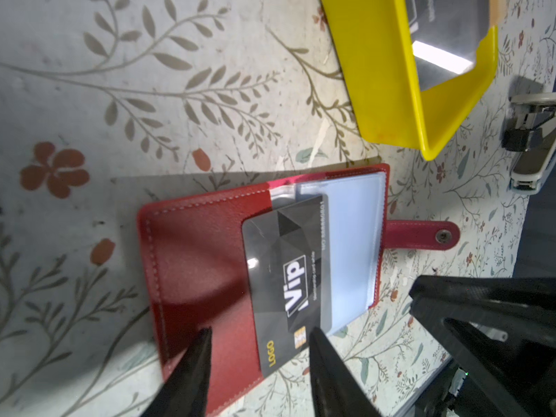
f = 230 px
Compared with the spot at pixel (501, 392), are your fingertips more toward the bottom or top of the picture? top
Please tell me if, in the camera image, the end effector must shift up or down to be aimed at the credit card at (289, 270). up
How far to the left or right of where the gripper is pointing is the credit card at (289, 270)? right: 0.6 inches
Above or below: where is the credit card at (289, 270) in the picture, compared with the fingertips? above
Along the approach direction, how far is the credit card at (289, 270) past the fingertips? 1.1 inches
